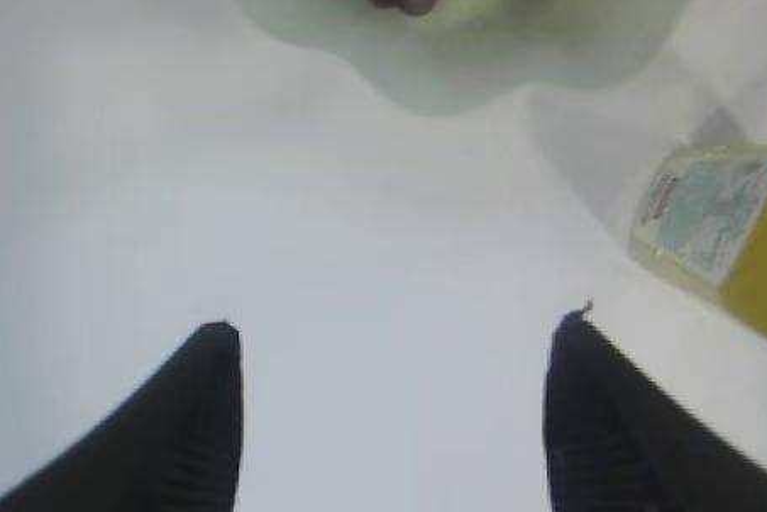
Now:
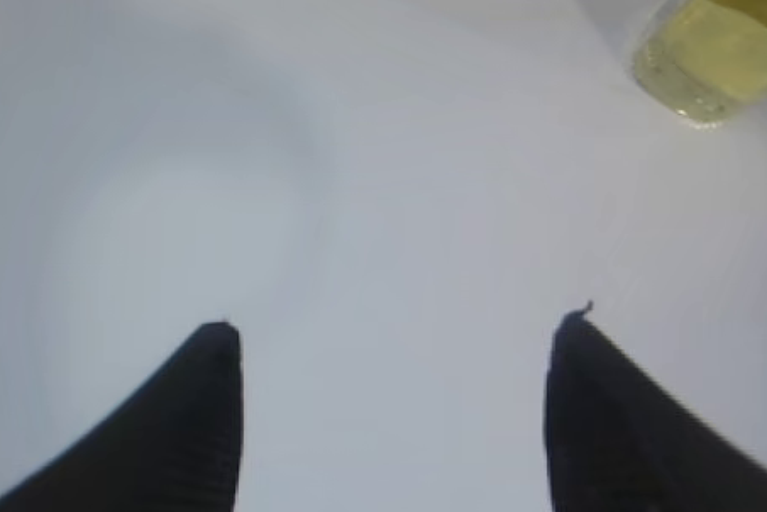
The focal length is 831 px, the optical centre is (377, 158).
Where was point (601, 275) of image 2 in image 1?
hidden
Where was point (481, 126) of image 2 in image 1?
[460, 338]
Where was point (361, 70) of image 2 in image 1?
[310, 287]
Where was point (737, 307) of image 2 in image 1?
out of view
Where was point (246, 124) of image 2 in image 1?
hidden
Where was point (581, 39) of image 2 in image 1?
[565, 218]
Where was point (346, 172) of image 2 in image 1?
[310, 411]
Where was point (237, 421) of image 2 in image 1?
on the gripper
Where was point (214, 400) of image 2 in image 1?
on the gripper
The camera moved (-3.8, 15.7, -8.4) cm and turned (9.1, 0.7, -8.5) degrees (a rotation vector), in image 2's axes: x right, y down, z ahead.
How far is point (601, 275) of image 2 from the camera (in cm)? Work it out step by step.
Match in image 1: hidden, so can't triangulate
Estimated depth ≈ 41.7 cm
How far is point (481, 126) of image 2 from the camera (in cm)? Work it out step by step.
Match in image 1: (460, 338)
Lens distortion: small
Without the rotation = (460, 338) rotated by (-9.1, -0.7, 8.5) degrees = (415, 492)
Shift in y = 492 − 126 = 366 px
Pixels from centre = 492 − 158 = 334 px
Depth = (focal length × move down − pixels from centre × move ahead) / shift = (831 × 15.7 − 334 × (-8.4)) / 366 = (13046.7 − (-2805.6)) / 366 = 15852.3 / 366 = 43.3 cm
